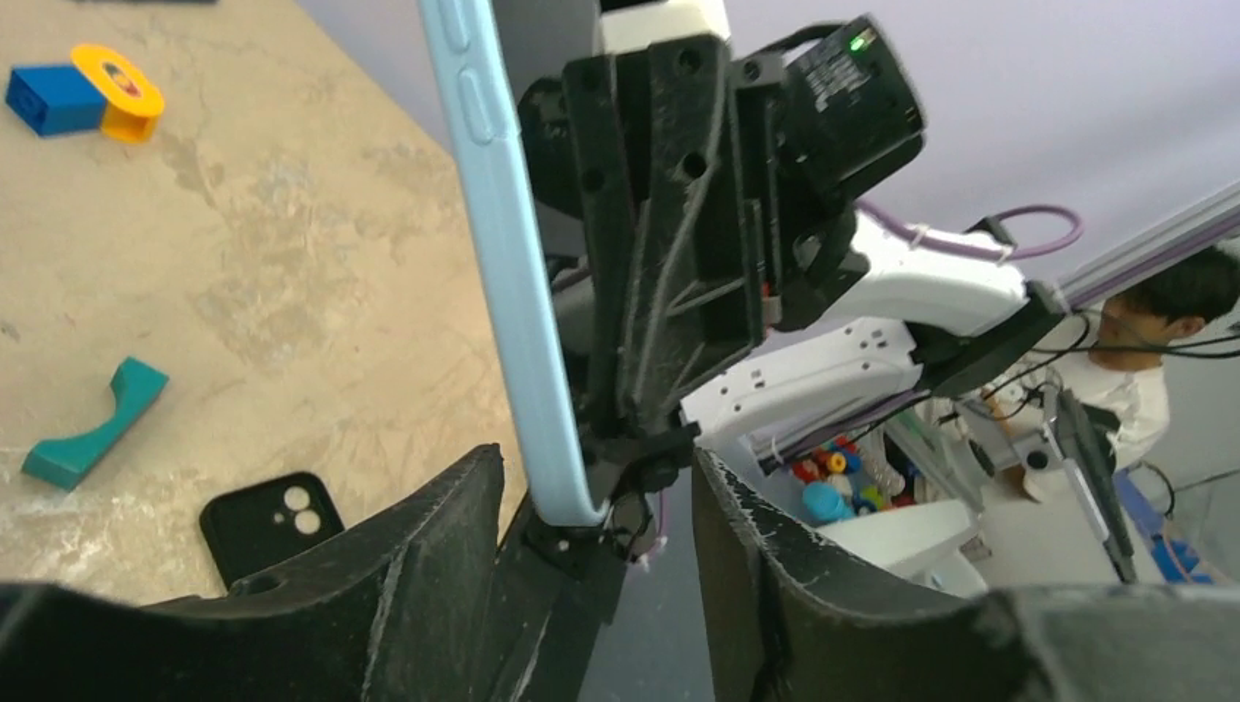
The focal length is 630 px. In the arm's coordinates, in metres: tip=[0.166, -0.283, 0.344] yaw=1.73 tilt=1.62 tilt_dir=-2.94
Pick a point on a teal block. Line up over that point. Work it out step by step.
Teal block: pixel (62, 459)
Where the gripper would land: (595, 459)
Offset right in the picture ≈ -0.119 m
Offset up in the picture ≈ 0.105 m
Picture right, in the arm's axes = (cos(yaw), sin(yaw)) = (cos(1.73), sin(1.73)) = (-0.159, 0.987)
Picture up, in the arm's axes = (-sin(yaw), cos(yaw)) = (-0.987, -0.159)
Move = offset right · picture right + offset up · picture up = -0.119 · (-0.159, 0.987) + 0.105 · (-0.987, -0.159) = (-0.085, -0.134) m
Target = tip + move = (0.166, -0.283) + (-0.085, -0.134) = (0.081, -0.417) m
Length of the move = √((-0.085)² + (-0.134)²) = 0.159 m
Lined up already (within 0.02 m)? 0.159 ≥ 0.02, so no
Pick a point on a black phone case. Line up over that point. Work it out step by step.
Black phone case: pixel (247, 519)
Where the gripper would land: (595, 459)
Offset right in the picture ≈ -0.022 m
Offset up in the picture ≈ 0.119 m, after correcting for the viewing angle (in raw pixels, the point is below the landing spot)
Picture right, in the arm's axes = (cos(yaw), sin(yaw)) = (cos(1.73), sin(1.73)) = (-0.159, 0.987)
Picture up, in the arm's axes = (-sin(yaw), cos(yaw)) = (-0.987, -0.159)
Move = offset right · picture right + offset up · picture up = -0.022 · (-0.159, 0.987) + 0.119 · (-0.987, -0.159) = (-0.114, -0.041) m
Target = tip + move = (0.166, -0.283) + (-0.114, -0.041) = (0.052, -0.324) m
Length of the move = √((-0.114)² + (-0.041)²) = 0.121 m
Lined up already (within 0.02 m)? 0.121 ≥ 0.02, so no
